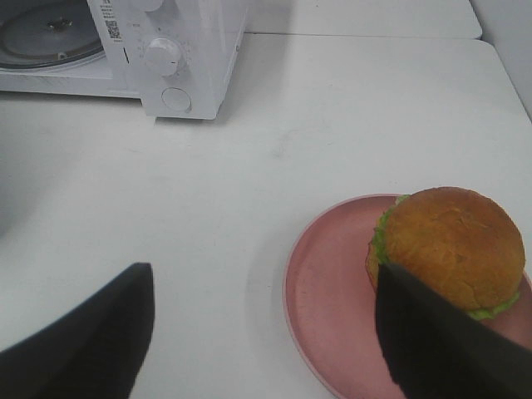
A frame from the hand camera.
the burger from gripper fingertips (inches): 8.9
